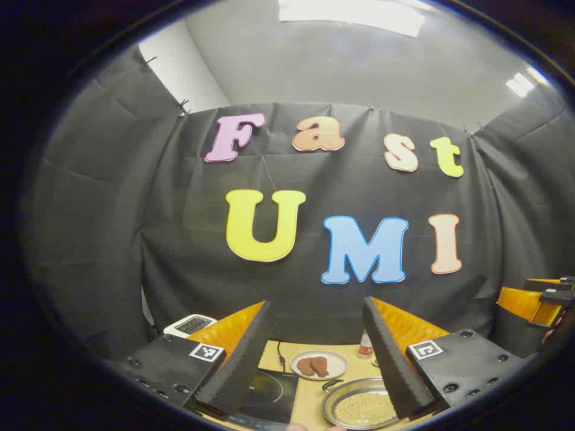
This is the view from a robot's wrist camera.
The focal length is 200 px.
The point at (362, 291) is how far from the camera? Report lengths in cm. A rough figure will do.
71 centimetres
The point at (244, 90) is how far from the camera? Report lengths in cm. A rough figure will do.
210 centimetres
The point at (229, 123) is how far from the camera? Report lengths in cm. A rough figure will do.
100 centimetres
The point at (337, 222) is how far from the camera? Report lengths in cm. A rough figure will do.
77 centimetres
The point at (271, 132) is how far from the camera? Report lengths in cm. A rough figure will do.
94 centimetres
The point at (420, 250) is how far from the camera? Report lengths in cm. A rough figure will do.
68 centimetres
